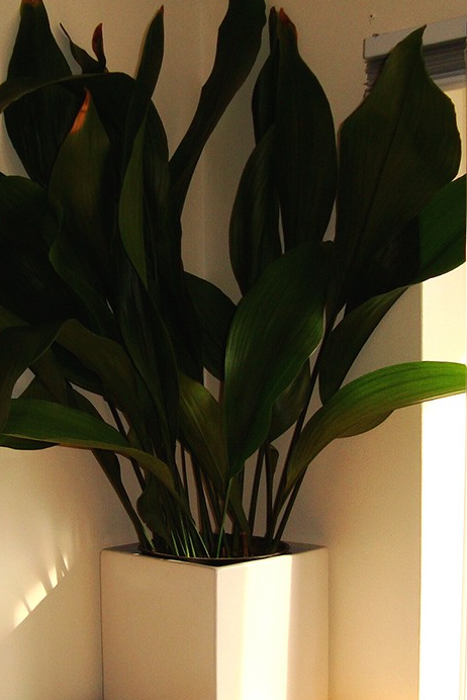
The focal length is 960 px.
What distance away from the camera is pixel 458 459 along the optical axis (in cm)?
139

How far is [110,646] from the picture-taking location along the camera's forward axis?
4.41 ft

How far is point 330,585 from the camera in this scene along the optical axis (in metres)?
1.42

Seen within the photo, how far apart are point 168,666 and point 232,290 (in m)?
0.59

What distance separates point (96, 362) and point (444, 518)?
55cm

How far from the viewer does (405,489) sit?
1339mm

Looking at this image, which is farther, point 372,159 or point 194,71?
point 194,71

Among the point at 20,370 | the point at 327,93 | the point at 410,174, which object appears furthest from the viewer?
the point at 327,93

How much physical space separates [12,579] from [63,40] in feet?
2.50

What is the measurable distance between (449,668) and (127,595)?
1.55 feet

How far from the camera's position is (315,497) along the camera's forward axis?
1.43 meters

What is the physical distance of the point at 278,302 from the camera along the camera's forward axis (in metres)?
1.18

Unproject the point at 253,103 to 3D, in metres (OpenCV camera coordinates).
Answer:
(0.03, -0.36, 1.41)

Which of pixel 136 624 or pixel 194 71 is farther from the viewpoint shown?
pixel 194 71

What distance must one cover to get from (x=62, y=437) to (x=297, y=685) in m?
0.50

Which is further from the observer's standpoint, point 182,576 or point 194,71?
point 194,71

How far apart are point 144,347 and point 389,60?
0.46 metres

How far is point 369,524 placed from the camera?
1.38 meters

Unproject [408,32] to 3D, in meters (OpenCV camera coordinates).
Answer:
(0.24, -0.44, 1.33)

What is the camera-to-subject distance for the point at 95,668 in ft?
4.58

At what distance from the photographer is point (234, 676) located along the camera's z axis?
122 centimetres

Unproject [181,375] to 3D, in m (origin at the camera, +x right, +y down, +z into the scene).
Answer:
(-0.06, 0.03, 1.19)

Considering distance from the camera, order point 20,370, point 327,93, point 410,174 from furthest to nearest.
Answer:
point 327,93 > point 410,174 > point 20,370
